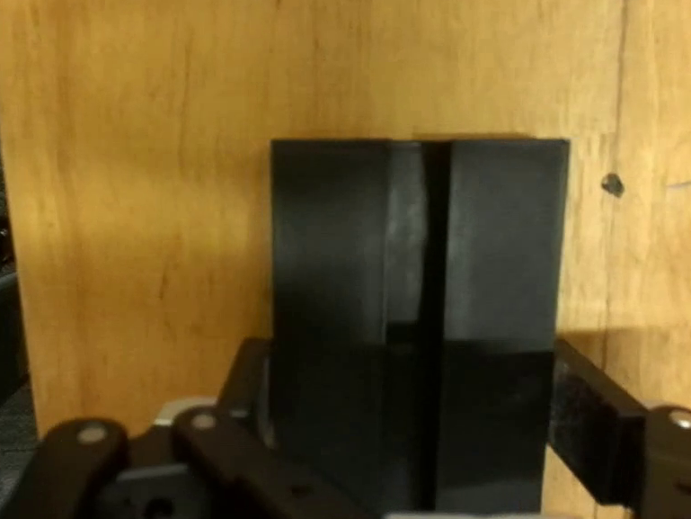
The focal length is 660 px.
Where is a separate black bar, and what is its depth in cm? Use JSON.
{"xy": [507, 174], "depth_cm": 13.8}
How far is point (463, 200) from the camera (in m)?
0.138
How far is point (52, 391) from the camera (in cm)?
16.4
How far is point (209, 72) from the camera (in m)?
0.149
